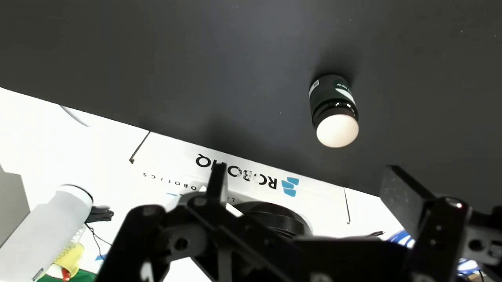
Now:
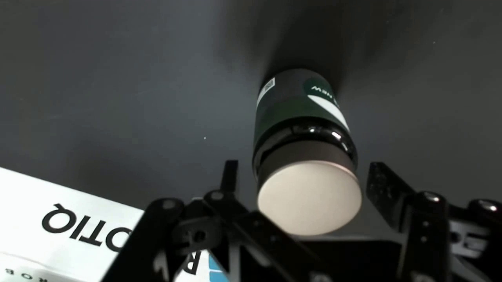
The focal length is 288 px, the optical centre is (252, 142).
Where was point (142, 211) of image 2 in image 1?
[241, 158]
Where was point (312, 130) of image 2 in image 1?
[337, 103]
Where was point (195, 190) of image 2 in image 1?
[273, 144]
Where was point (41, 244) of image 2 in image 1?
[199, 172]
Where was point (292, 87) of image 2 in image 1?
[328, 84]
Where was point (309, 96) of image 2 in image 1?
[335, 88]
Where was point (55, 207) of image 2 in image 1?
[199, 155]
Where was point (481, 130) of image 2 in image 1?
[433, 99]
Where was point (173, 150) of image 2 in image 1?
[262, 121]
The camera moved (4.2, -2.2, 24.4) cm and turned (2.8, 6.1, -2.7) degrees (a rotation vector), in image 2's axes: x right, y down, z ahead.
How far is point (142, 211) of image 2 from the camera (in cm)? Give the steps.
In image 1: (241, 158)
Lens distortion: small
With the camera's turn undone = (241, 158) rotated by (-2.8, -6.1, 2.7) degrees = (209, 171)
Disparity in x = 209 − 142 = 67 px
Pixels from centre = 209 − 252 = -43 px
Depth = (focal length × move right − pixels from centre × move ahead) ÷ disparity = (288 × 4.2 − (-43) × 24.4) ÷ 67 = (1209.6 − (-1049.2)) ÷ 67 = 2258.8 ÷ 67 = 33.7 cm
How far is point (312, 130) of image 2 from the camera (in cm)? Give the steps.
In image 1: (337, 103)
Lens distortion: small
With the camera's turn undone = (337, 103) rotated by (-2.8, -6.1, 2.7) degrees = (306, 121)
Disparity in y = 121 − 130 = -9 px, too small to triangulate
Depth ≈ 15.6 cm
